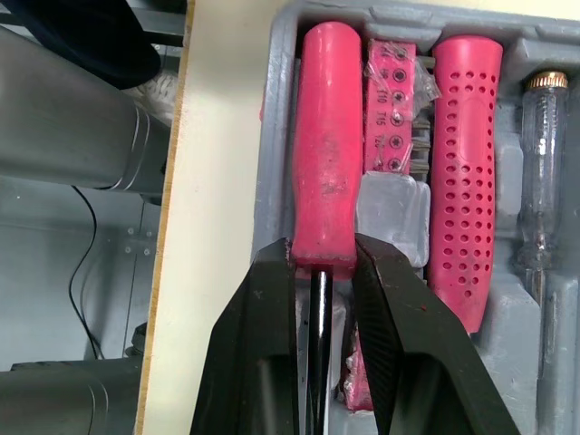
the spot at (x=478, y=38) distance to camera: 120 millimetres.
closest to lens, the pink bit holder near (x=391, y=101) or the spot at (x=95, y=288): The pink bit holder near (x=391, y=101).
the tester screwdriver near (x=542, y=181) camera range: 125 millimetres.
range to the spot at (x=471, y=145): 119 millimetres.
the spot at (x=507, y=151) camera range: 127 millimetres.
